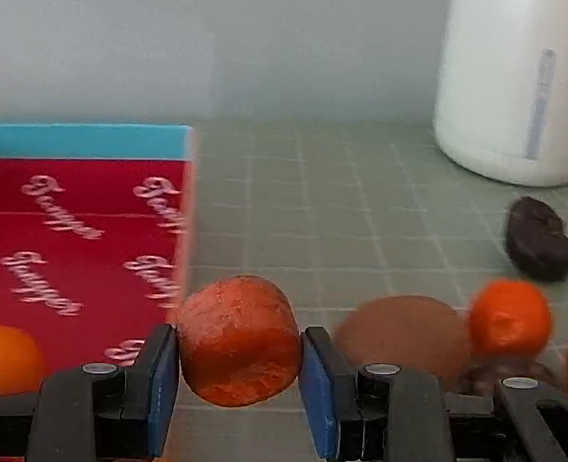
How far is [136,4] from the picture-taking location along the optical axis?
0.492m

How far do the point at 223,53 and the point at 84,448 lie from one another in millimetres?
474

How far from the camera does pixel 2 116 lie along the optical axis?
1.757ft

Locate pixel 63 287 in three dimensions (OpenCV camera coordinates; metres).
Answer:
(-0.111, 0.030, 0.307)

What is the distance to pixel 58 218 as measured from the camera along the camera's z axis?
36.0 cm

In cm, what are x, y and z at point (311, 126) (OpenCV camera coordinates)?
(2.2, -8.5, 51.3)

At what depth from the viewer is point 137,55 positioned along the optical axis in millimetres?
514

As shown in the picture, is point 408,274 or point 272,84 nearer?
point 408,274

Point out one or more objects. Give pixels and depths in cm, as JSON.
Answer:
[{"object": "white thermos jug", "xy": [535, 12], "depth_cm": 37.6}, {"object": "dark wrinkled fruit", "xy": [539, 238], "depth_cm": 32.8}, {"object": "brown kiwi", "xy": [400, 337], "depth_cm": 23.3}, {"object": "orange carrot chunk", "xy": [238, 332], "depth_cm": 13.6}]

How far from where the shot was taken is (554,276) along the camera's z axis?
329 millimetres

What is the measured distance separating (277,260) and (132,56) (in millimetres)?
267

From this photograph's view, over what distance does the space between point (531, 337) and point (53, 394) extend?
8.71 inches

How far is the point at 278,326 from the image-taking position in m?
0.139

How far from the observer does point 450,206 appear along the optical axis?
0.409 m

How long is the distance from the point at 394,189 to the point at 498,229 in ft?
0.253

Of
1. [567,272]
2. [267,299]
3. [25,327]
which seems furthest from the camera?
[567,272]

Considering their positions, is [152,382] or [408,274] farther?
[408,274]

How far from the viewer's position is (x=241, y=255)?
34.8cm
